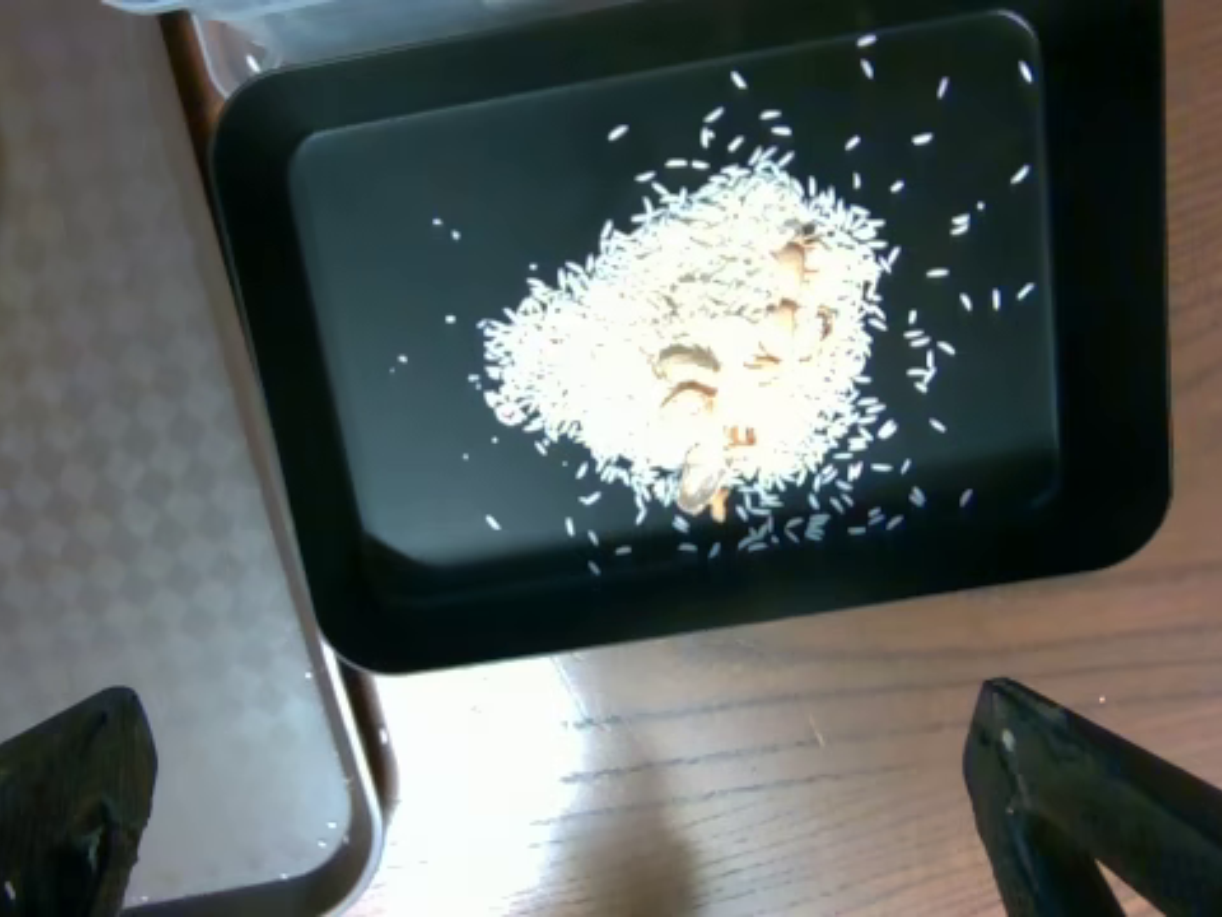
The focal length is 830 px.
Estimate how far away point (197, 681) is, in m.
0.31
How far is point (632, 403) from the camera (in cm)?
28.7
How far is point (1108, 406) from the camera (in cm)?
27.2
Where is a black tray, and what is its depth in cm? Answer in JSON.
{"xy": [393, 141], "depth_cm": 27.3}
